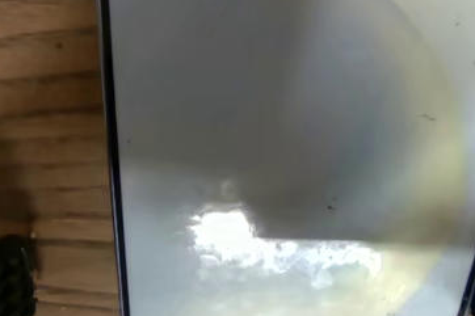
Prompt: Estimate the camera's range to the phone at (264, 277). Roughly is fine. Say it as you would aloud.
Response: ten centimetres

